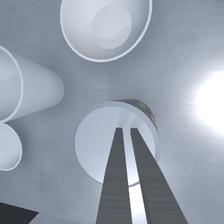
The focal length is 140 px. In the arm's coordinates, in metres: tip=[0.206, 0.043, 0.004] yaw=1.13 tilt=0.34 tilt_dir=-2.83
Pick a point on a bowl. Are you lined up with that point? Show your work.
Bowl: pixel (104, 18)
Going straight down, the gripper lands at: (126, 129)
Gap right in the picture ≈ -0.053 m
Gap up in the picture ≈ 0.134 m
Picture right, in the arm's axes = (cos(yaw), sin(yaw)) = (cos(1.13), sin(1.13)) = (0.427, 0.904)
Picture up, in the arm's axes = (-sin(yaw), cos(yaw)) = (-0.904, 0.427)
Move = gap right × picture right + gap up × picture up = -0.053 × (0.427, 0.904) + 0.134 × (-0.904, 0.427) = (-0.144, 0.009) m
Goal = tip + move = (0.206, 0.043) + (-0.144, 0.009) = (0.062, 0.052) m
Length of the move = √((-0.144)² + 0.009²) = 0.144 m
Lined up (within 0.02 m)? 0.144 ≥ 0.02, so no
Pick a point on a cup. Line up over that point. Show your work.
Cup: pixel (2, 85)
Going straight down, the gripper lands at: (126, 129)
Gap right in the picture ≈ -0.188 m
Gap up in the picture ≈ 0.033 m
Picture right, in the arm's axes = (cos(yaw), sin(yaw)) = (cos(1.13), sin(1.13)) = (0.427, 0.904)
Picture up, in the arm's axes = (-sin(yaw), cos(yaw)) = (-0.904, 0.427)
Move = gap right × picture right + gap up × picture up = -0.188 × (0.427, 0.904) + 0.033 × (-0.904, 0.427) = (-0.110, -0.156) m
Goal = tip + move = (0.206, 0.043) + (-0.110, -0.156) = (0.096, -0.113) m
Length of the move = √((-0.110)² + (-0.156)²) = 0.191 m
Already lined up (within 0.02 m)? 0.191 ≥ 0.02, so no
